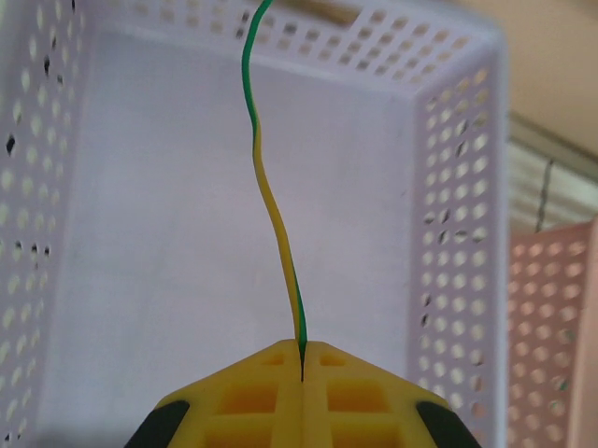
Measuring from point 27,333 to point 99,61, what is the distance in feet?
0.529

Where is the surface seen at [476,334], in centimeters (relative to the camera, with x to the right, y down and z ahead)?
(10.7, 6.5, 21.9)

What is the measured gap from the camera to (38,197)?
0.602 ft

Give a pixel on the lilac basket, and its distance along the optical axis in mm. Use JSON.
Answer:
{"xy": [459, 232], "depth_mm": 241}

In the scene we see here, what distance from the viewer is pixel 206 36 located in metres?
0.235

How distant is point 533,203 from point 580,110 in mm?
88

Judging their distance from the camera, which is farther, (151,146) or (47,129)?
(151,146)

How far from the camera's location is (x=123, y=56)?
0.230m

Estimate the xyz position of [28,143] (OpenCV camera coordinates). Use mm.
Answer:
(-124, -38, 169)

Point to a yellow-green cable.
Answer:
(271, 205)

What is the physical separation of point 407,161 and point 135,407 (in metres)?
0.250

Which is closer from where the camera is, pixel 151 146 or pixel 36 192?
pixel 36 192

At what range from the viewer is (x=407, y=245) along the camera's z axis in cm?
28.1

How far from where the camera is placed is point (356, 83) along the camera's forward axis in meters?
0.269

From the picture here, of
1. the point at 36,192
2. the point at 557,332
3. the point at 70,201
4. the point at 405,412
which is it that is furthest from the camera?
the point at 557,332

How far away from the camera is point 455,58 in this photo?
236 mm

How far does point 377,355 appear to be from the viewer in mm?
266

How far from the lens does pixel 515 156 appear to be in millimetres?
329

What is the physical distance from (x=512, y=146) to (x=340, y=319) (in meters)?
0.225
